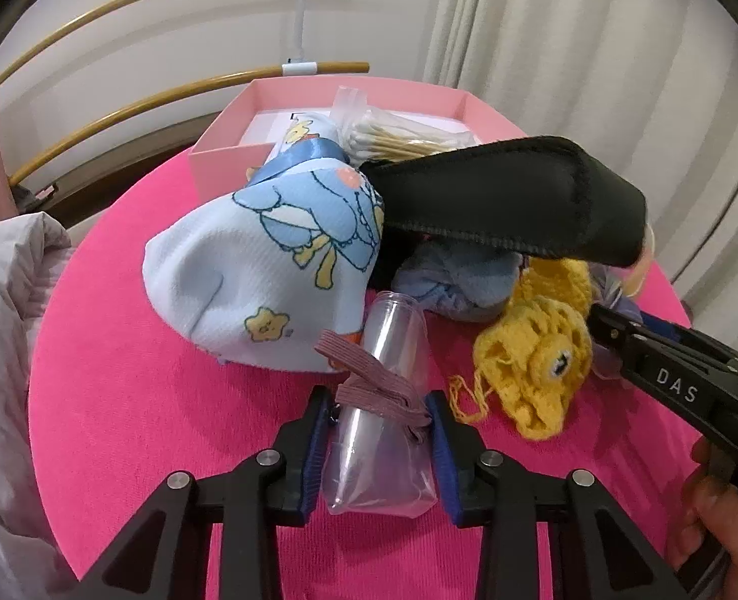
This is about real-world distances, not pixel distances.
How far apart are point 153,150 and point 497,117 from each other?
1391 mm

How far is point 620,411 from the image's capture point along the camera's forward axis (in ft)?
0.556

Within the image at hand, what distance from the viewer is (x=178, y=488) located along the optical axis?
0.196ft

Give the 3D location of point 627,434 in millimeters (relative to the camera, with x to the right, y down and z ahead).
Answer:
(185, 92, 158)

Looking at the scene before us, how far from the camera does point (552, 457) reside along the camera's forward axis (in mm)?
147

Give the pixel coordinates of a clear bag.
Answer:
(376, 461)

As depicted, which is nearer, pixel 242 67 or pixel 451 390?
pixel 451 390

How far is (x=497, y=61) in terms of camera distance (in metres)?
1.067

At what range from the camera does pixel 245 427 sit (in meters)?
0.143

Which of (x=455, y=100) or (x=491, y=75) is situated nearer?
(x=455, y=100)

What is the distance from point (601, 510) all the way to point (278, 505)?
0.260 ft

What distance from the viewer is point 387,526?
11.9cm

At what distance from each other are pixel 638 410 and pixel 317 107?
54.7cm

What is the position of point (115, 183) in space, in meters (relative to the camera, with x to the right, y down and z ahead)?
(-1.152, -0.554, 1.051)

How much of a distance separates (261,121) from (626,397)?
1.732 ft

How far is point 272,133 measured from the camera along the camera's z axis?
36.2 centimetres

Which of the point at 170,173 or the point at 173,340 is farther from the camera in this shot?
the point at 170,173

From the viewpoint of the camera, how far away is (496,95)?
119.3 centimetres
